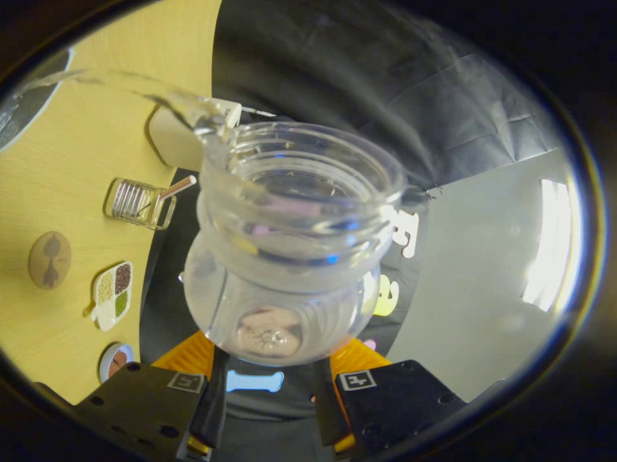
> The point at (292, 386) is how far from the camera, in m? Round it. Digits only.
0.68
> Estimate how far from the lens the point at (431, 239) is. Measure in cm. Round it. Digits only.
129
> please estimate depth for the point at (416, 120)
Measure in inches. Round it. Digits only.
35
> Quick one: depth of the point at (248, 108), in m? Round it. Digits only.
0.84
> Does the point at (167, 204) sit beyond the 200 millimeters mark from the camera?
Yep.
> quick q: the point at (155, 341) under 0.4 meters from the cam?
Nope.
